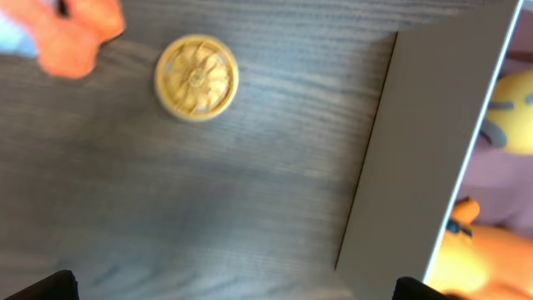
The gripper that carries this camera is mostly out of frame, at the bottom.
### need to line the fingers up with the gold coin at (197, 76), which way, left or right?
Left

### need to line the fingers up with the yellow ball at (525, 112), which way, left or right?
Right

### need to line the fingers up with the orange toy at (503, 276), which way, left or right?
Right

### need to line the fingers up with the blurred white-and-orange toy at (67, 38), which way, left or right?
Left

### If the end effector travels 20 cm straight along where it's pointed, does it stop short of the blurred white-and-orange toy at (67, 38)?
No

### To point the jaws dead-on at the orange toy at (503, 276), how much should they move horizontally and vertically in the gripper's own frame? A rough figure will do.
Right by 7 in, down by 3 in

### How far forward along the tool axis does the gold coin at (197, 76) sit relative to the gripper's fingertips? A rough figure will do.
5 in

